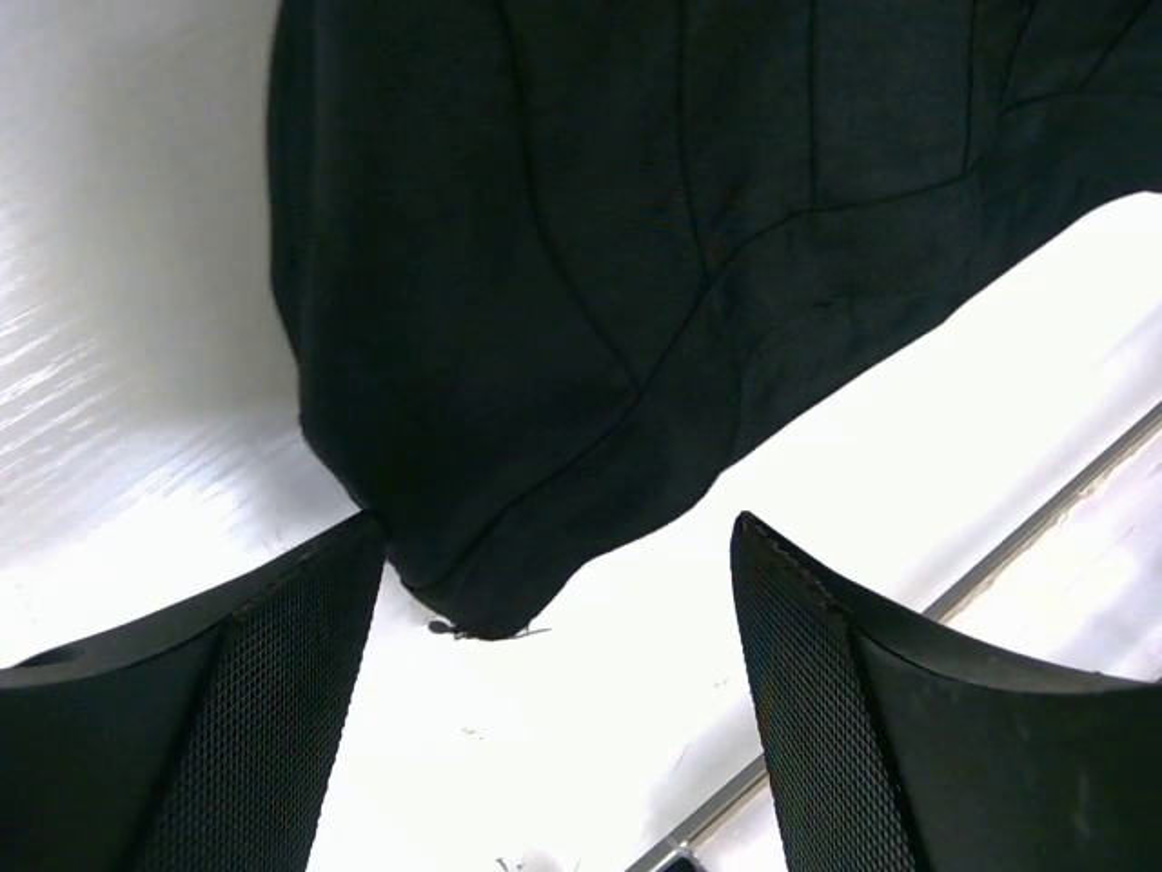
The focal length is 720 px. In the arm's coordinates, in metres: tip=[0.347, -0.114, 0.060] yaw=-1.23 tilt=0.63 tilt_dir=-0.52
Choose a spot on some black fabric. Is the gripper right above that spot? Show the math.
Black fabric: pixel (590, 237)
Going straight down, the gripper lands at: (508, 473)
Gap right in the picture ≈ 0.023 m
Gap up in the picture ≈ 0.051 m
Picture right, in the arm's axes = (cos(yaw), sin(yaw)) = (cos(-1.23), sin(-1.23)) = (0.334, -0.942)
Picture up, in the arm's axes = (-sin(yaw), cos(yaw)) = (0.942, 0.334)
Move = gap right · picture right + gap up · picture up = 0.023 · (0.334, -0.942) + 0.051 · (0.942, 0.334) = (0.056, -0.005) m
New position = tip + move = (0.347, -0.114) + (0.056, -0.005) = (0.403, -0.119) m
Distance to move = √(0.056² + (-0.005)²) = 0.056 m
Lined up (within 0.02 m)? 0.056 ≥ 0.02, so no
